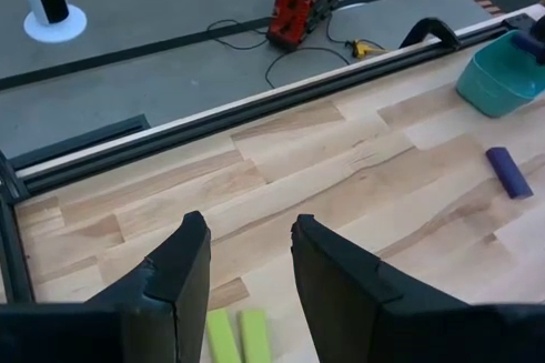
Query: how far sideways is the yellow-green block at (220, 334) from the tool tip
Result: Close to 1.0cm to the left.
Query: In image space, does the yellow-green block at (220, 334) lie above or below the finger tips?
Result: The yellow-green block at (220, 334) appears below the finger tips in the photo.
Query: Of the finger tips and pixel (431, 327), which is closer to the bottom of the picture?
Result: Pixel (431, 327) is nearer the bottom of the picture than the finger tips.
